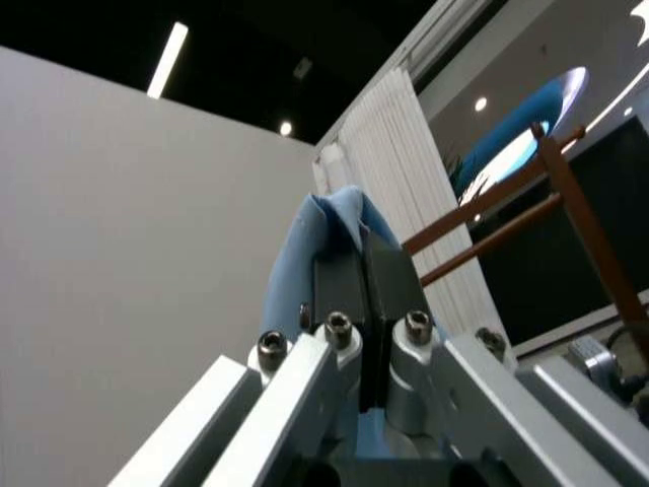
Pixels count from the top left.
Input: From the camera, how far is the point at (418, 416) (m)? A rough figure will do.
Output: About 0.10 meters
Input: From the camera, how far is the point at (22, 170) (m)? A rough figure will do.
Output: About 0.75 meters
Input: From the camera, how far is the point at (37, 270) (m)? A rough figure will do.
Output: About 0.70 meters
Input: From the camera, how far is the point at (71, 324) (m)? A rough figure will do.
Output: About 0.70 meters
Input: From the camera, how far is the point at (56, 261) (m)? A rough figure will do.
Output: About 0.73 meters
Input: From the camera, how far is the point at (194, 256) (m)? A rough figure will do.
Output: About 0.96 meters
